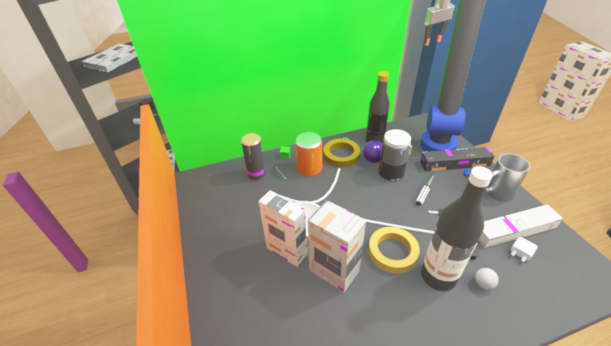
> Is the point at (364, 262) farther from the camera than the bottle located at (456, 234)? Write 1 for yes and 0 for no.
1
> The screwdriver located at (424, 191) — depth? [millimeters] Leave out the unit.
918
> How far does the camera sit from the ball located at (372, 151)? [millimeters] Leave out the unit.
990
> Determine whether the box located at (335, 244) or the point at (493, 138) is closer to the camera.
box located at (335, 244)
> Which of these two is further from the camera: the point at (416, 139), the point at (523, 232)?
point at (416, 139)
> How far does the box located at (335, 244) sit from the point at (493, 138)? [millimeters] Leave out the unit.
2389
